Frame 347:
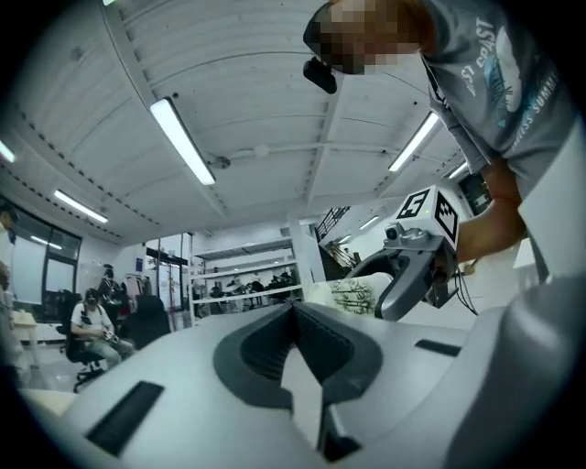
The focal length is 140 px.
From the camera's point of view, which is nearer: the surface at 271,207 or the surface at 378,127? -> surface at 378,127
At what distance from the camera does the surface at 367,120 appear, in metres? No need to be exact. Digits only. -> 1.5
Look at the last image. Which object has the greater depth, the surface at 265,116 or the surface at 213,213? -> surface at 213,213
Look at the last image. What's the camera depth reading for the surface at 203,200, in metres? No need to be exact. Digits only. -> 2.5
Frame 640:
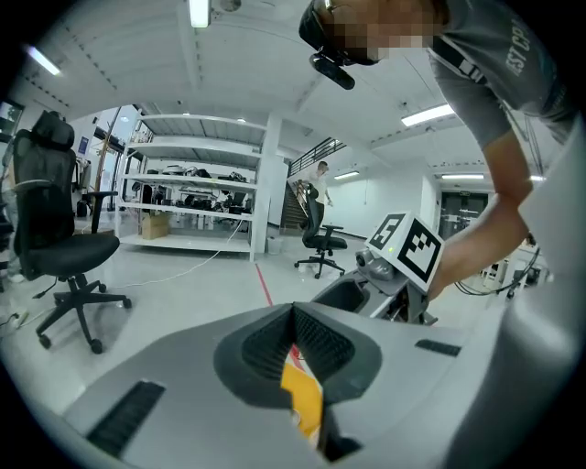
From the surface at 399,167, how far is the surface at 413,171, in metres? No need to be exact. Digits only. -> 0.5
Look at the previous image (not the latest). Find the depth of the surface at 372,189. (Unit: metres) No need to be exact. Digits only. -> 3.5
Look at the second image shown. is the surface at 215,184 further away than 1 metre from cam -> Yes.
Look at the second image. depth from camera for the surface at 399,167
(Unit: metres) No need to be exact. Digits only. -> 3.4
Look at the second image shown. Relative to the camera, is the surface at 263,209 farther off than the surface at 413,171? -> No.
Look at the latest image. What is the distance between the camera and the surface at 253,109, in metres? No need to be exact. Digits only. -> 2.1
